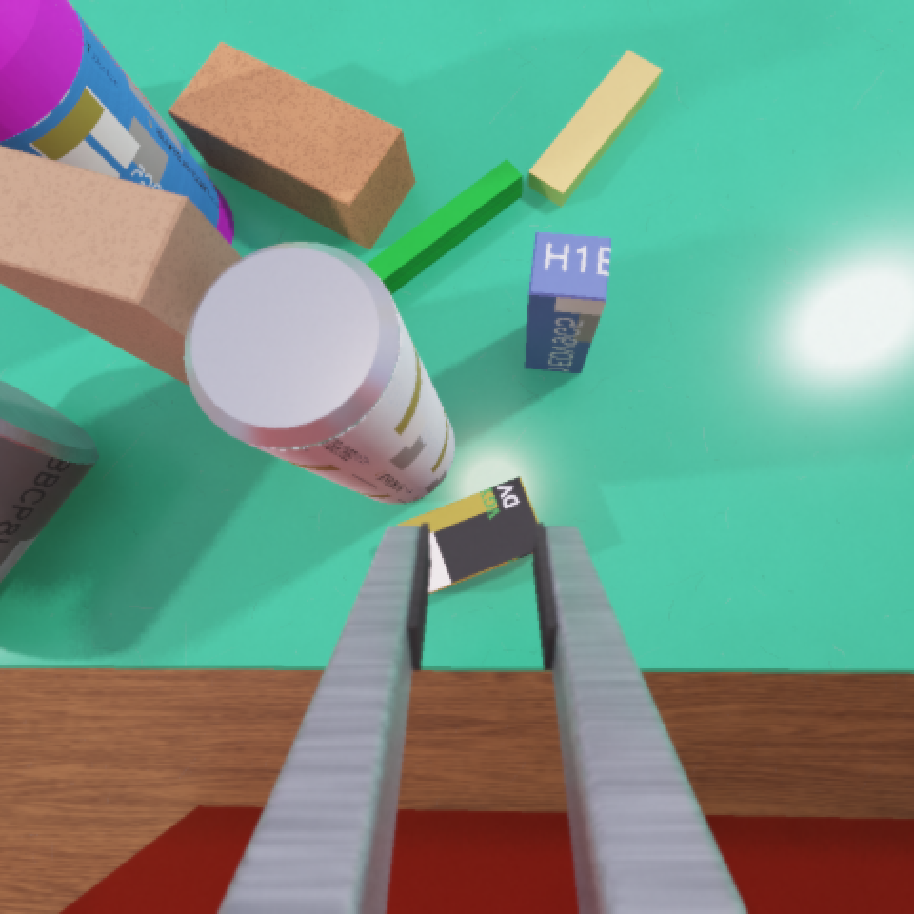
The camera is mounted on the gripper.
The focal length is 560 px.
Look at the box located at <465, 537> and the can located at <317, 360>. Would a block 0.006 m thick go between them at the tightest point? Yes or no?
yes

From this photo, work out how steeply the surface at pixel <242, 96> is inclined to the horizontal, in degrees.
around 0 deg

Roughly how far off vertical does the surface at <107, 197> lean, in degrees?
around 90 deg

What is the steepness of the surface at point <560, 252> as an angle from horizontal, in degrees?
around 0 deg

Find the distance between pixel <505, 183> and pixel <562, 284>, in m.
around 0.106 m

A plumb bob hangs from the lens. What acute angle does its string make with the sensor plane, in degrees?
around 78 deg

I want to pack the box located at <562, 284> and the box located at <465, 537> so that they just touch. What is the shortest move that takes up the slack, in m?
around 0.055 m

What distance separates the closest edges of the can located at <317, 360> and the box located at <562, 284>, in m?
around 0.044 m

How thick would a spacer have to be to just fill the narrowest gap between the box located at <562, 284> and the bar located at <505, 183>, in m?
around 0.055 m

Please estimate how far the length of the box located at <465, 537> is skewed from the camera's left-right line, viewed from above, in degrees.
around 21 deg

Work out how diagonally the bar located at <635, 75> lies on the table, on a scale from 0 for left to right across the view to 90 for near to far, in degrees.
around 52 deg

